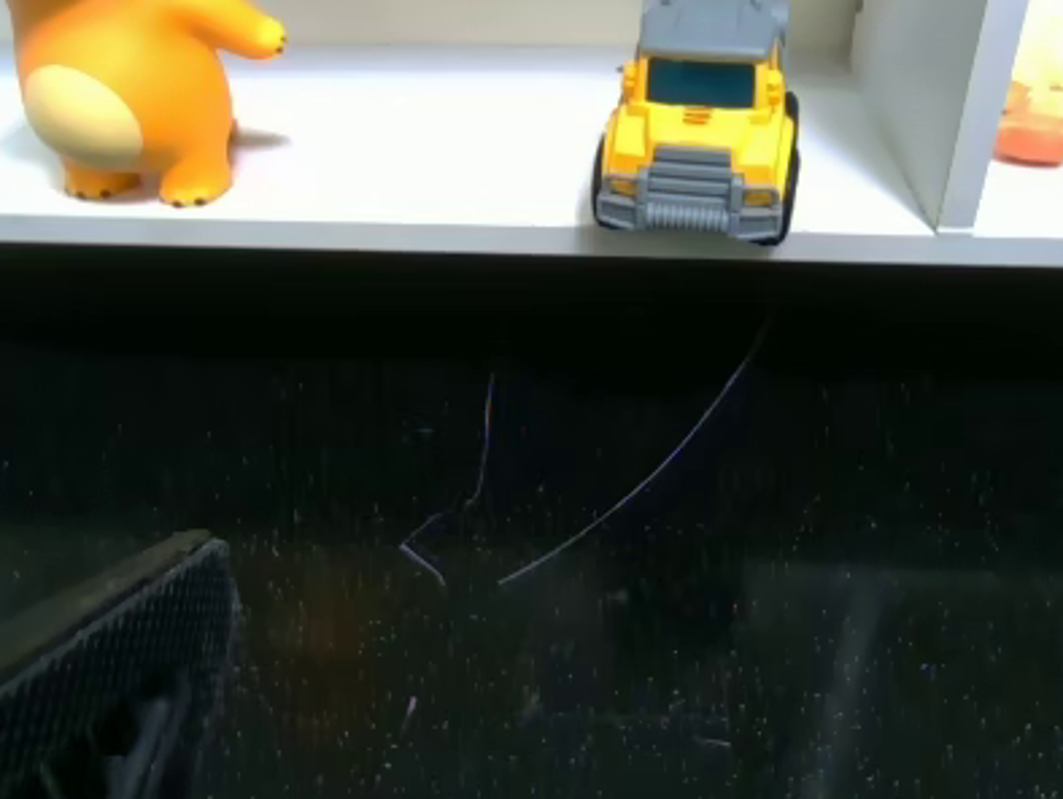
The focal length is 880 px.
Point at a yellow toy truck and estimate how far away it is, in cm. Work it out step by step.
Position in the image: (700, 144)
Edge pixels: (621, 92), (795, 111)
Size in the image = sqrt((795 - 621)^2 + (111 - 92)^2) = 175 px
True size: about 5.4 cm
Depth = focal length * true size / size in the image = 880 * 5.4 / 175 = 27.2 cm
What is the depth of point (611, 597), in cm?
28.4
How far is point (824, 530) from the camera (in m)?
0.307
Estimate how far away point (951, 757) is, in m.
0.237
